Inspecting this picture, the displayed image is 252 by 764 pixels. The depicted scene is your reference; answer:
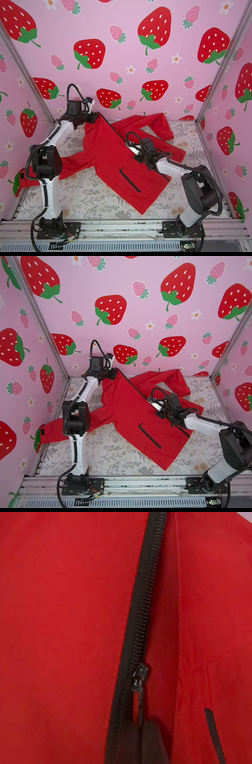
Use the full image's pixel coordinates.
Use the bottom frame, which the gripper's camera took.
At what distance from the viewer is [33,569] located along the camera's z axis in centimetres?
11.7

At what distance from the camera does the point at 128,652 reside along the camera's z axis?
10.5 cm

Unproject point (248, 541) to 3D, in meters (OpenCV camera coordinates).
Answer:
(0.178, -0.130, 0.303)

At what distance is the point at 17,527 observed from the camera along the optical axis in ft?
0.390

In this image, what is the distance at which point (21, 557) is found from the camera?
0.388ft

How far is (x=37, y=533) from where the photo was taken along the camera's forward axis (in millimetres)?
116

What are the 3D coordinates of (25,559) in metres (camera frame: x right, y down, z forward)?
(-0.052, -0.039, 0.118)

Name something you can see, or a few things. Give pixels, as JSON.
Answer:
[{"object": "zipper slider", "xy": [140, 677]}]

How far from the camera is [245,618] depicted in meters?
0.251

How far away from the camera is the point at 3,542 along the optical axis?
120 mm

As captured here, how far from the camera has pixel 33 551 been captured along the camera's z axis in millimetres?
117
